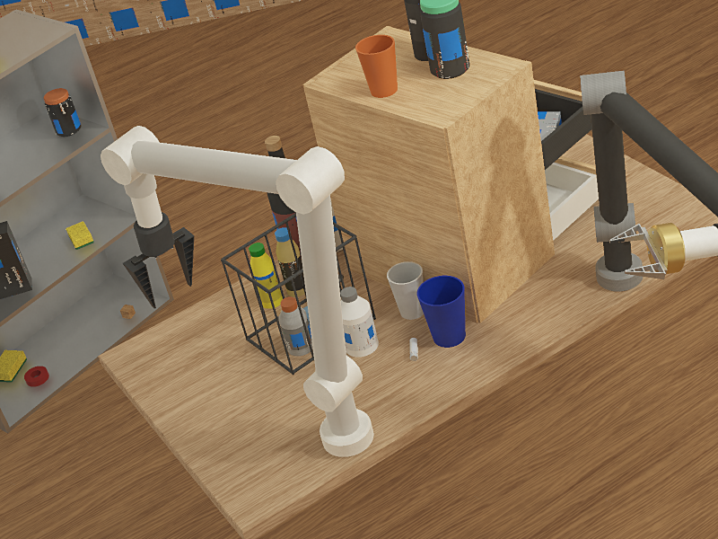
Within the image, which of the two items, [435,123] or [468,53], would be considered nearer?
[435,123]

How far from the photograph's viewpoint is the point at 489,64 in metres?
2.329

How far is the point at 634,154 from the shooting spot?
13.875 ft

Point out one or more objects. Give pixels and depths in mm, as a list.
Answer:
- cup (443, 309): 2335 mm
- bottle (264, 275): 2548 mm

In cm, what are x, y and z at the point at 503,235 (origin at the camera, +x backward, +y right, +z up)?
(-241.1, 26.8, 6.2)

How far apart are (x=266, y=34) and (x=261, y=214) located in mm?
1312

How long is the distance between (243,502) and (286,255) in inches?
21.75

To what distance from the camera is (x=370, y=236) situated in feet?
8.288

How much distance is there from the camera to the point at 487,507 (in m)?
3.172

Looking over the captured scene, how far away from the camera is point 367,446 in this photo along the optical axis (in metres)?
2.235

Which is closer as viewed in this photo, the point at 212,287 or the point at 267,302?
the point at 267,302

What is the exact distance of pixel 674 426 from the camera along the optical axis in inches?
128.57

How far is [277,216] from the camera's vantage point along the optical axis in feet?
8.510

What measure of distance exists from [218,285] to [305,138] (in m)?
0.831

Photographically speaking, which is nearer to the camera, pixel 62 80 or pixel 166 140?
pixel 62 80

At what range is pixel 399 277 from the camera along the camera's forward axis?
8.162 feet

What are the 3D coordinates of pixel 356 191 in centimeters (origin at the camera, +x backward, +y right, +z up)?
(-247.0, -0.4, 14.7)

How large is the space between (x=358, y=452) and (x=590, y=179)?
783 millimetres
